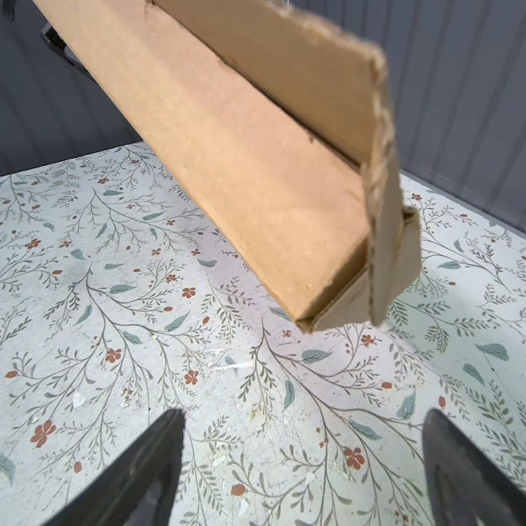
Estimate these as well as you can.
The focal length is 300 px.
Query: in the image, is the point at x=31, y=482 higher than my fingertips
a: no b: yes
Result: a
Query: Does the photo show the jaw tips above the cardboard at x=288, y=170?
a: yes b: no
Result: b
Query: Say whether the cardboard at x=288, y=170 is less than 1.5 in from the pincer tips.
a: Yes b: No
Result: b
